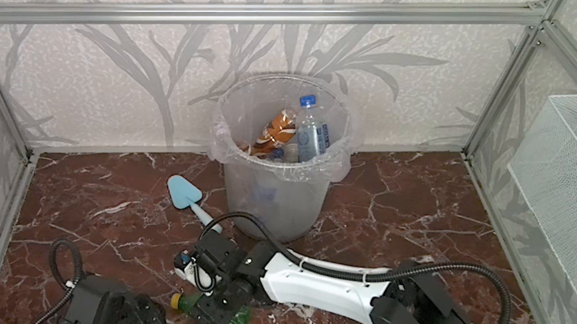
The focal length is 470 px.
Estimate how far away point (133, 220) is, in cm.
110.1
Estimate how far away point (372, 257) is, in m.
1.03
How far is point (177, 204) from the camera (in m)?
1.12
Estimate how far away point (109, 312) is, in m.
0.60
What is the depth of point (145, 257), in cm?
103.4
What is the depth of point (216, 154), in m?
0.90
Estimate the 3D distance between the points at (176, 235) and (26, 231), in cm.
34.7
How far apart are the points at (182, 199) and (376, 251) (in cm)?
46.4
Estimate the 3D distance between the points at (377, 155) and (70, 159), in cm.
80.8
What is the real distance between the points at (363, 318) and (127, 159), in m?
0.83
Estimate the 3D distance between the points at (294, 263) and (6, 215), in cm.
82.9
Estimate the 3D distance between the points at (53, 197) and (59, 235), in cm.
11.8
